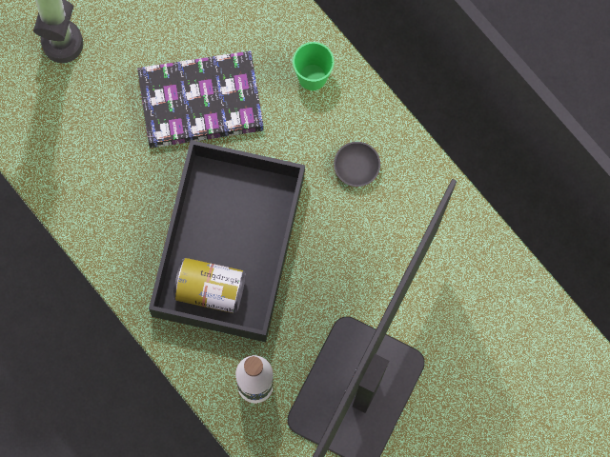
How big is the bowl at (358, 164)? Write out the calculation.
Physical span ≈ 7.9 cm
Endpoints: (334, 164), (379, 164)
Span in the image = 379 − 334 = 45 px
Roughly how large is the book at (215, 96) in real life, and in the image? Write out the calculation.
Physical span ≈ 20.2 cm
Endpoints: (143, 108), (258, 90)
Span in the image = √((258 − 143)² + (108 − 90)²) = 116 px
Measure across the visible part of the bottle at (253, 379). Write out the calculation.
Physical span ≈ 5.8 cm
Endpoints: (236, 379), (273, 379)
Span in the image = 273 − 236 = 37 px
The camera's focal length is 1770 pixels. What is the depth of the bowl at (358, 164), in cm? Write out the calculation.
Distance from the camera = focal length × physical span / span in the image = 1770 × 7.9 / 45 = 310.7 cm
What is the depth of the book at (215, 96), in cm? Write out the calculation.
Distance from the camera = focal length × physical span / span in the image = 1770 × 20.2 / 116 = 308.2 cm
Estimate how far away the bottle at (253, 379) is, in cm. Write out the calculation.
Distance from the camera = focal length × physical span / span in the image = 1770 × 5.8 / 37 = 277.5 cm
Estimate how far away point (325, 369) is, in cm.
299.1
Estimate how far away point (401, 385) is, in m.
2.99
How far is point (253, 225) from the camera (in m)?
3.05
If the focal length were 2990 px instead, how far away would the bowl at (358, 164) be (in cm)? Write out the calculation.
Distance from the camera = focal length × physical span / span in the image = 2990 × 7.9 / 45 = 524.9 cm
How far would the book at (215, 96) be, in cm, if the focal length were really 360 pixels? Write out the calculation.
Distance from the camera = focal length × physical span / span in the image = 360 × 20.2 / 116 = 62.7 cm
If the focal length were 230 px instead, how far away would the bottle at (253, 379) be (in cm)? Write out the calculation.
Distance from the camera = focal length × physical span / span in the image = 230 × 5.8 / 37 = 36.1 cm
